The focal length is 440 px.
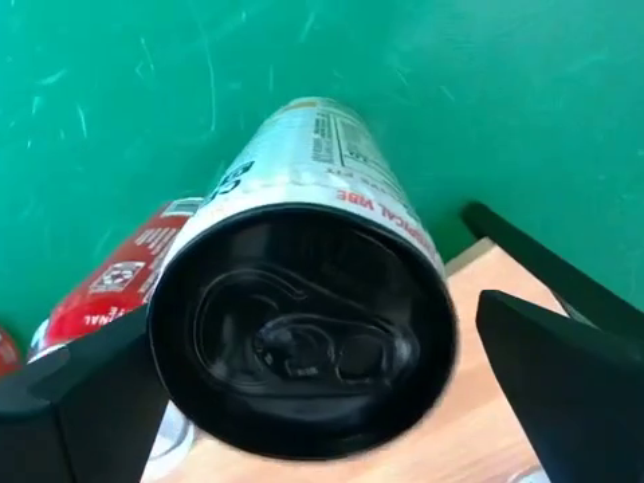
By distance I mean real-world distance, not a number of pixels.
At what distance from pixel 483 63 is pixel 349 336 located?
16.3cm

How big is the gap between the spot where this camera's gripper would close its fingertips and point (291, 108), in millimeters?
109

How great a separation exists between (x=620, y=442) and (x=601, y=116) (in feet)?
0.590

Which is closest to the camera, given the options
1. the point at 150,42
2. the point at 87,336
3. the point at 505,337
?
the point at 87,336

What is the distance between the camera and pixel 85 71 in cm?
19.6

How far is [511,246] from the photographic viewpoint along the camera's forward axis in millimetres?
182

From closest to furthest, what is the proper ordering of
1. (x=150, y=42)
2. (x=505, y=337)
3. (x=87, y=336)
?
(x=87, y=336), (x=505, y=337), (x=150, y=42)

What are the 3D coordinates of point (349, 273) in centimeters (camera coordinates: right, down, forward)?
(0.5, 0.6, 8.2)

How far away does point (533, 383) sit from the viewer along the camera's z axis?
95mm

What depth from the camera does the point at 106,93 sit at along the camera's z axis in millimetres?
201

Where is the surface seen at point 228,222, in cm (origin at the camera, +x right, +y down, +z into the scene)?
(-1.6, -0.3, 7.5)

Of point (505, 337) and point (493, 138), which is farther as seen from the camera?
point (493, 138)

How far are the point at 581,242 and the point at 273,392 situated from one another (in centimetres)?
20.8

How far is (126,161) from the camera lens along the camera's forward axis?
0.215 m

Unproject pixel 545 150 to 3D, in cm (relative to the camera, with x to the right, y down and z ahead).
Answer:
(10.8, -4.4, 21.4)

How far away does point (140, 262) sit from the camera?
0.492 feet

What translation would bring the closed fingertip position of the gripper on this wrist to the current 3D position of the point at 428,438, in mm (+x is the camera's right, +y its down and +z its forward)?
(50, 85, 120)

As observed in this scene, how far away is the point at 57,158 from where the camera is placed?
8.42 inches

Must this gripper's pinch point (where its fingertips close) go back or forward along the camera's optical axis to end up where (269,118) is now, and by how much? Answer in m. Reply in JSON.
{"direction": "forward", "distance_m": 0.096}

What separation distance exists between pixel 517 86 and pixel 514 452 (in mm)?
186

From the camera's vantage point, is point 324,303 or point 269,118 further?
point 269,118

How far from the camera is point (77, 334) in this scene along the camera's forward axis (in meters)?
0.124

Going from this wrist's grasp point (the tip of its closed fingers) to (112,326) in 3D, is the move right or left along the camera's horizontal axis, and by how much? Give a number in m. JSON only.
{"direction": "left", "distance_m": 0.043}

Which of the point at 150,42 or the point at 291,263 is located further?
the point at 150,42

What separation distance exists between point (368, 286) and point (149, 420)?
47mm

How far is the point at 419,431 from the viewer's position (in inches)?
8.96

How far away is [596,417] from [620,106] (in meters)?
0.180
